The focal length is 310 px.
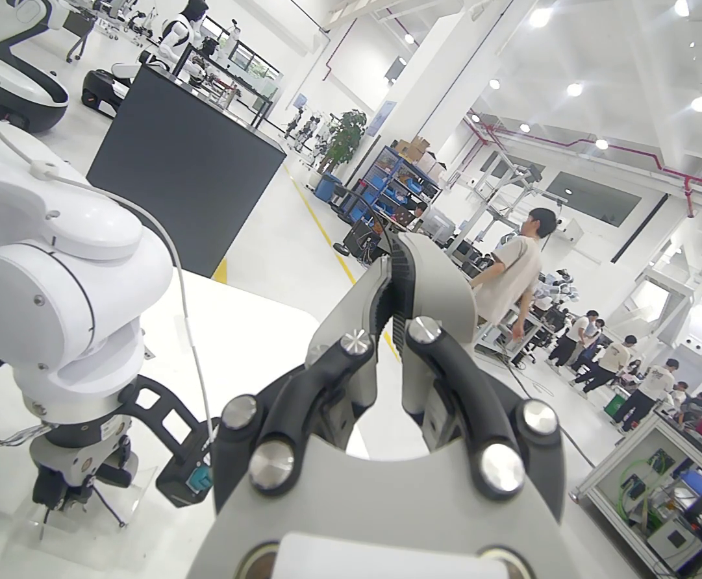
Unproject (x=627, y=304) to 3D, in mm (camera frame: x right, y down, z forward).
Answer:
(5104, 320, 5173)

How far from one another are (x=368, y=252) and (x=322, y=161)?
2762mm

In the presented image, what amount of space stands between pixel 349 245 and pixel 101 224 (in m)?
4.911

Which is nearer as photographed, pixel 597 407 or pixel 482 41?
pixel 482 41

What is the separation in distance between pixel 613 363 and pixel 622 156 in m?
3.792

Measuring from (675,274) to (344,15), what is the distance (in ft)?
27.997

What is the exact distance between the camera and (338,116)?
22.261 feet

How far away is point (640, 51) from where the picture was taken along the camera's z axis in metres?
2.955

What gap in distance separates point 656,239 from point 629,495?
519.3 cm

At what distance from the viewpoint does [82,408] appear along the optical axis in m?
0.228

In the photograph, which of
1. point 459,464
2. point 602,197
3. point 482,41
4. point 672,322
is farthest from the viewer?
point 602,197

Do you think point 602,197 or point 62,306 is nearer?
point 62,306

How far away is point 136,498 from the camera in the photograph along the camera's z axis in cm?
36.5

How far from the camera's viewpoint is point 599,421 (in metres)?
4.793

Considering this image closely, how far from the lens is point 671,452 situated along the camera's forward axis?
1991mm

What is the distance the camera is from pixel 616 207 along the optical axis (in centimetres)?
546.2

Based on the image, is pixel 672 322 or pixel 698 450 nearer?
pixel 698 450

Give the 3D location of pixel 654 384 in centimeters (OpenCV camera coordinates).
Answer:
(454.7, 146.7, 421.0)

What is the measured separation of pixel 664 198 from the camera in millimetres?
4976

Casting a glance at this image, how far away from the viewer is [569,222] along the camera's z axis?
574.9cm

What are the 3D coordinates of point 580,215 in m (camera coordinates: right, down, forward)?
(4.805, -1.497, 5.841)

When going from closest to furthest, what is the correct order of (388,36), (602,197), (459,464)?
(459,464) < (602,197) < (388,36)

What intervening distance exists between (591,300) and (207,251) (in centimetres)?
652.4
